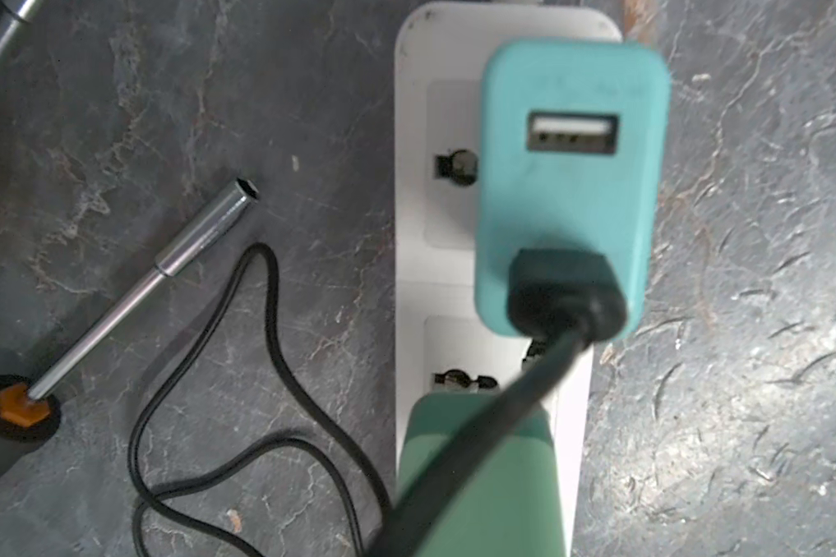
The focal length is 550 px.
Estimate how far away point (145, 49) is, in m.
0.149
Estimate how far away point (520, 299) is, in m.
0.077
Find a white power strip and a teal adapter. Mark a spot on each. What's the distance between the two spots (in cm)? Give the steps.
White power strip: at (453, 35), depth ≈ 11.3 cm
Teal adapter: at (574, 97), depth ≈ 7.3 cm
Gap in the image plane ≈ 3.2 cm
Depth gap = 11.3 − 7.3 = 4.0 cm
Straight-line distance = √(gap in the image plane² + depth gap²) = √(3.2² + 4.0²) = 5.1 cm
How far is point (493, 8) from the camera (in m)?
0.112
